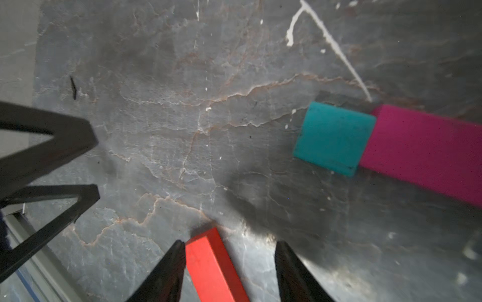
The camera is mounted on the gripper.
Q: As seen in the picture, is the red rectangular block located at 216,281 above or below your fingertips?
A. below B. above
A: A
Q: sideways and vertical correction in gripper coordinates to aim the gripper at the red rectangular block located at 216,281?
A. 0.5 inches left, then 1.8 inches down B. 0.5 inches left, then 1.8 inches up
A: A
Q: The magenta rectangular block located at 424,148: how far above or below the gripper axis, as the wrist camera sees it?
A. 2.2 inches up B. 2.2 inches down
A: A
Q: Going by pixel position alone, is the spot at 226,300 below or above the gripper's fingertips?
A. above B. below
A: B
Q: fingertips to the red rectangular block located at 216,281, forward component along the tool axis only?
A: 0.3 inches
